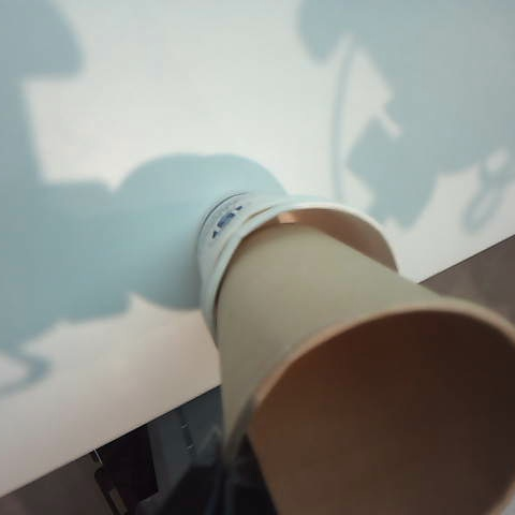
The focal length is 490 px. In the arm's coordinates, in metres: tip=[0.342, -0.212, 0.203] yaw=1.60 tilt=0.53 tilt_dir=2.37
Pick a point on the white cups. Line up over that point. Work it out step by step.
White cups: pixel (227, 232)
Where the gripper would land: (130, 284)
Gap right in the image: about 0.028 m
Gap up in the image: about 0.033 m
Image right, in the arm's axes = (cos(yaw), sin(yaw)) = (cos(1.60), sin(1.60)) = (-0.029, 1.000)
Image up, in the arm's axes = (-sin(yaw), cos(yaw)) = (-1.000, -0.029)
Move = gap right * image right + gap up * image up = 0.028 * (-0.029, 1.000) + 0.033 * (-1.000, -0.029) = (-0.034, 0.027) m
Target = tip + move = (0.342, -0.212) + (-0.034, 0.027) = (0.308, -0.185) m
Length of the move = sqrt((-0.034)^2 + 0.027^2) = 0.043 m
Lined up already (within 0.02 m)? 0.043 >= 0.02, so no
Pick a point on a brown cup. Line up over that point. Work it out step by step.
Brown cup: pixel (352, 365)
Where the gripper would land: (130, 284)
Gap right in the image: about 0.058 m
Gap up in the image: about -0.007 m
Image right, in the arm's axes = (cos(yaw), sin(yaw)) = (cos(1.60), sin(1.60)) = (-0.029, 1.000)
Image up, in the arm's axes = (-sin(yaw), cos(yaw)) = (-1.000, -0.029)
Move = gap right * image right + gap up * image up = 0.058 * (-0.029, 1.000) + (-0.007) * (-1.000, -0.029) = (0.005, 0.058) m
Target = tip + move = (0.342, -0.212) + (0.005, 0.058) = (0.347, -0.154) m
Length of the move = sqrt(0.005^2 + 0.058^2) = 0.058 m
Lined up already (within 0.02 m)? 0.058 >= 0.02, so no
